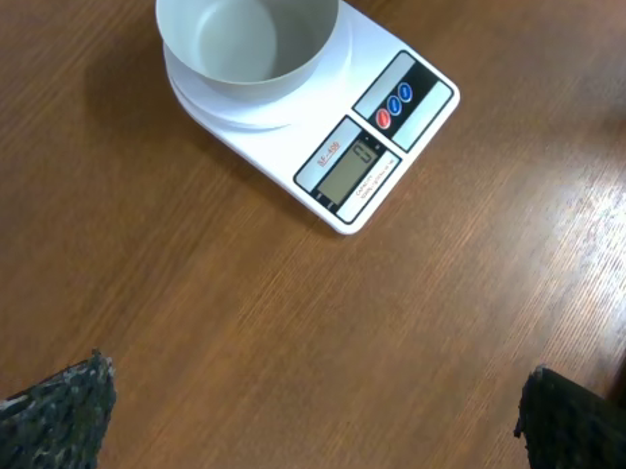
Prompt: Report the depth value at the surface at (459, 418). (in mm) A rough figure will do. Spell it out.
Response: Three hundred nine millimetres.

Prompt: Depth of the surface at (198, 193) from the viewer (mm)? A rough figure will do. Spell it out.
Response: Three hundred forty-seven millimetres.

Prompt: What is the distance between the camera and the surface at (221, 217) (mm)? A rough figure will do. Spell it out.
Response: Three hundred forty-two millimetres.

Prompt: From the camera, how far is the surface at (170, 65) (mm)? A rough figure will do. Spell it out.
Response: Three hundred twenty-nine millimetres.

